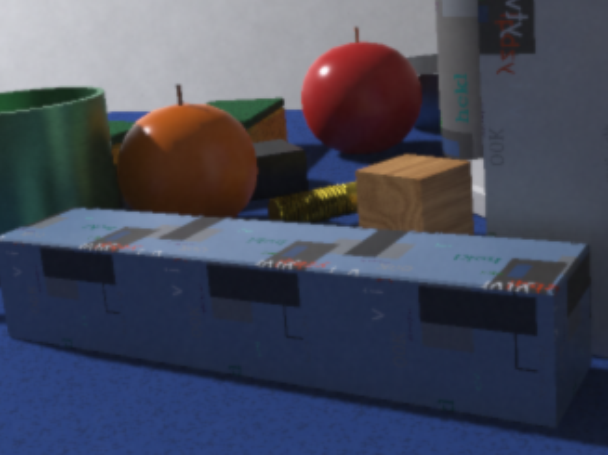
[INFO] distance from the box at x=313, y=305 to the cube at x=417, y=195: 12.5 centimeters
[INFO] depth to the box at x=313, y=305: 28.8 centimeters
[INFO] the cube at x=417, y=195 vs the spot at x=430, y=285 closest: The spot at x=430, y=285
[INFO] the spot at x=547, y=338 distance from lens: 25.5 centimeters
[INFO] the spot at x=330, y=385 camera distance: 29.3 centimeters
